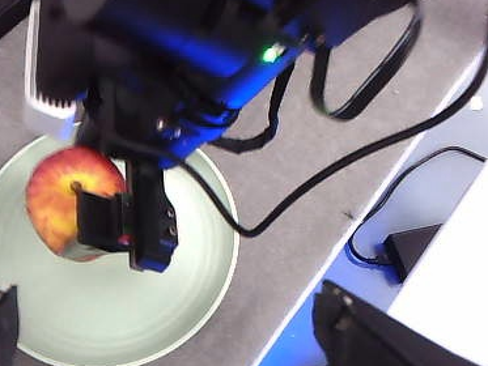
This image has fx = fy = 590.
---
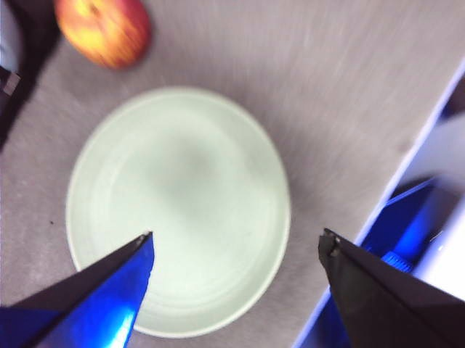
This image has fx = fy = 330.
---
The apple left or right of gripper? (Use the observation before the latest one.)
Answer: Left.
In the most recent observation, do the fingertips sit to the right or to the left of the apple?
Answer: Right.
